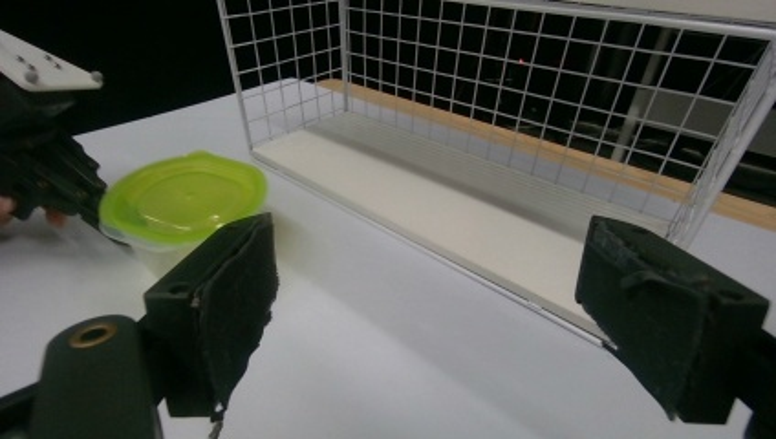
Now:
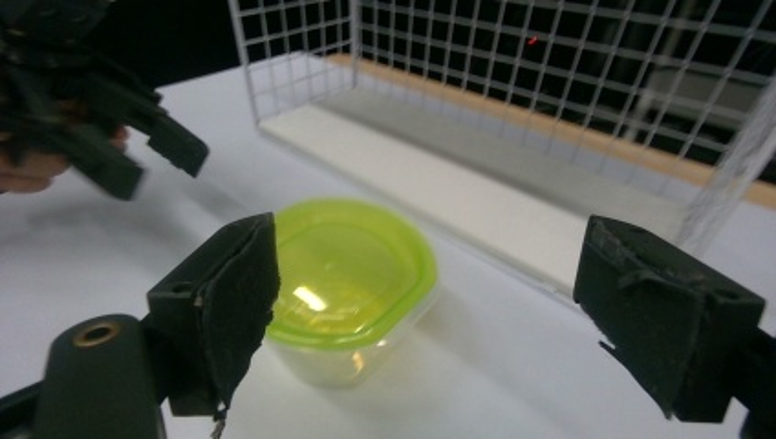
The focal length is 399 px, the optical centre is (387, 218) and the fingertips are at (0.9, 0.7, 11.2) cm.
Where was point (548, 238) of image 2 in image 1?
[534, 256]
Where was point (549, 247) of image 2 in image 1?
[535, 265]
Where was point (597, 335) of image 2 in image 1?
[587, 347]
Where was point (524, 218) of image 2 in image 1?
[511, 237]
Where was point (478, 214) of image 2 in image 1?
[466, 235]
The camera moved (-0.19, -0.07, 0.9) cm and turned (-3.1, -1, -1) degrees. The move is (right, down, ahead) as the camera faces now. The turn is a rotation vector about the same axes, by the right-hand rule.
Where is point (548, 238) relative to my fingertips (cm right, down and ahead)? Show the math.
Same point in image 1: (534, 256)
Lens distortion: small
Without the rotation = (534, 256) rotated by (3.1, 1, 1) degrees = (541, 237)
Shift in x = 541 - 548 = -7 px, too small to triangulate
Estimated depth ≈ 29.5 cm
Right of the camera = (x - centre x) * depth / focal length = (548 - 387) * 29.5 / 399 = 11.9 cm
Down from the camera = (y - centre y) * depth / focal length = (238 - 218) * 29.5 / 399 = 1.5 cm
From the fingertips = (right, down, depth) - fingertips = (11.9, 1.5, 29.5) - (0.9, 0.7, 11.2) = (11.0, 0.8, 18.3) cm
Would the fingertips close on that exact spot? no
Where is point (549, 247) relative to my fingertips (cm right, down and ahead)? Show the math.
Same point in image 1: (535, 265)
Lens distortion: small
Without the rotation = (535, 265) rotated by (3.1, 1, 1) degrees = (542, 246)
Shift in x = 542 - 549 = -7 px, too small to triangulate
Estimated depth ≈ 28.8 cm
Right of the camera = (x - centre x) * depth / focal length = (549 - 387) * 28.8 / 399 = 11.7 cm
Down from the camera = (y - centre y) * depth / focal length = (247 - 218) * 28.8 / 399 = 2.1 cm
From the fingertips = (right, down, depth) - fingertips = (11.7, 2.1, 28.8) - (0.9, 0.7, 11.2) = (10.8, 1.4, 17.6) cm
Would the fingertips close on that exact spot? no
